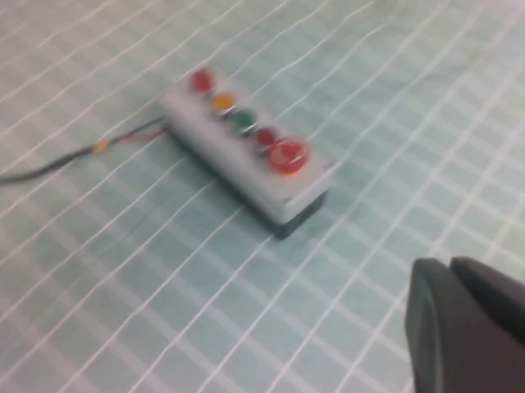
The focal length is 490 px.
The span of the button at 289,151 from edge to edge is 4 cm.
